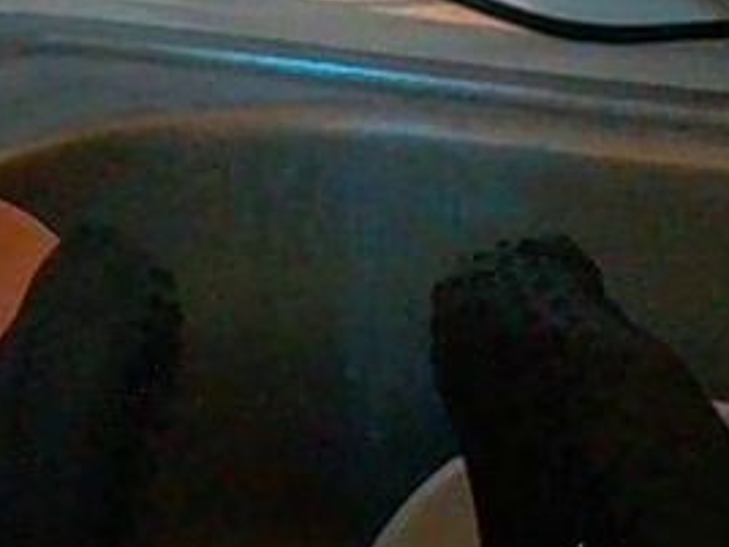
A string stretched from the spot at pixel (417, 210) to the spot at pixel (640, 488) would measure 24.5 cm.
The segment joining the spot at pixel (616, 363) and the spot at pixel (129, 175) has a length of 21.8 cm.
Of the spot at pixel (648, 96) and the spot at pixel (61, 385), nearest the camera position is the spot at pixel (61, 385).
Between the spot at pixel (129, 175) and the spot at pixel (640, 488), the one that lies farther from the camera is the spot at pixel (129, 175).
